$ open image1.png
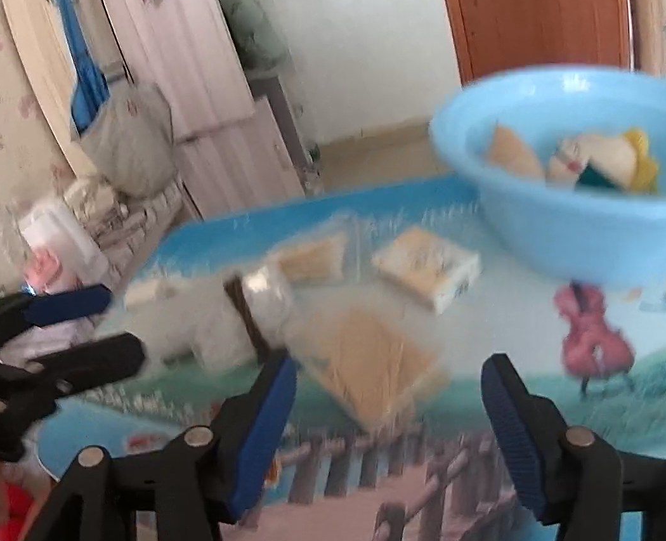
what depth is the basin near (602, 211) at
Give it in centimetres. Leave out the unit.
13.8
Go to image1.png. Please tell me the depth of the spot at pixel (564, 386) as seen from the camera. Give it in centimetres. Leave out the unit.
17.5
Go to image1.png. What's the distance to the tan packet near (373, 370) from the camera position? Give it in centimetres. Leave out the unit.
21.3
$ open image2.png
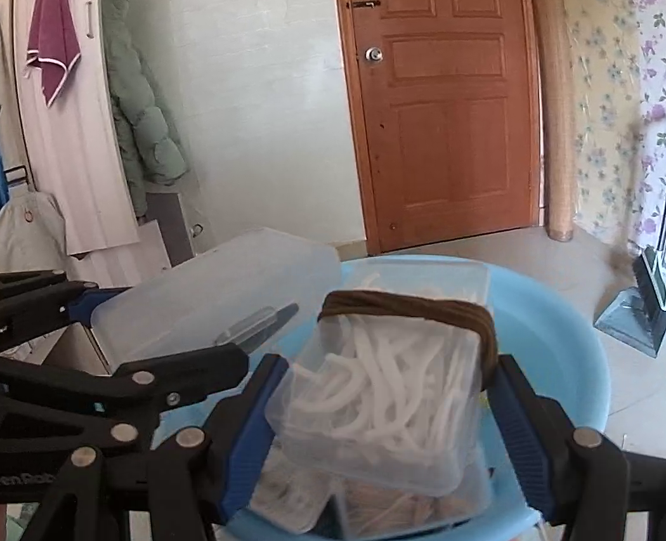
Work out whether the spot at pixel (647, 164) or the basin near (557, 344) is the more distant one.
spot at pixel (647, 164)
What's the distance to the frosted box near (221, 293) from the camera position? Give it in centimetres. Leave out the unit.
15.4
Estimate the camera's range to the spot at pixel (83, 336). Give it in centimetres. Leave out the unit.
101.7
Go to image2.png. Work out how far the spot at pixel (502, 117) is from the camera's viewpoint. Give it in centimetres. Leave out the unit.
153.9
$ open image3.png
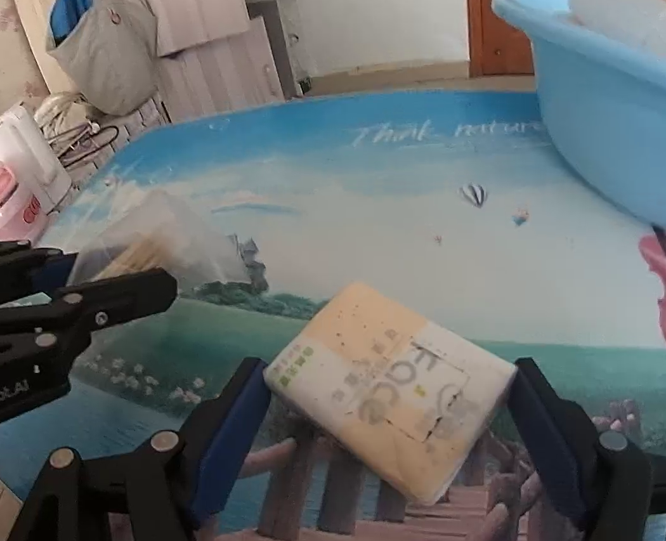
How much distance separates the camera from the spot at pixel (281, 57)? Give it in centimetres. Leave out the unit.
122.6
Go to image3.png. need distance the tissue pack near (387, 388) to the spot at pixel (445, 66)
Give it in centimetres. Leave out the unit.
167.9
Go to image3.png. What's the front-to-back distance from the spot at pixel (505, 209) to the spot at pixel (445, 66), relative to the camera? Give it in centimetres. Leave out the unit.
126.7
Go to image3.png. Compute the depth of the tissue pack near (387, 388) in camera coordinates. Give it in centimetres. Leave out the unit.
10.3
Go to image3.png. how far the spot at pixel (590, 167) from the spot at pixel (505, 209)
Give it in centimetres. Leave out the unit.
5.2
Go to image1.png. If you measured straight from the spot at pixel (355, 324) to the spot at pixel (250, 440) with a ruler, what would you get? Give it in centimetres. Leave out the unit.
16.6
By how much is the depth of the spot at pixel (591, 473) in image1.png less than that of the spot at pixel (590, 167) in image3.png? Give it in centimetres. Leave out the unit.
10.5
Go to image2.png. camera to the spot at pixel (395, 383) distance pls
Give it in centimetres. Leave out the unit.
9.6
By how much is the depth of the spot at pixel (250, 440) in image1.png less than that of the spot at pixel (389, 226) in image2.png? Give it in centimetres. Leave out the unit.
165.9
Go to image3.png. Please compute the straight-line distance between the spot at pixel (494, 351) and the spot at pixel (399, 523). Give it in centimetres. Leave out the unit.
7.0
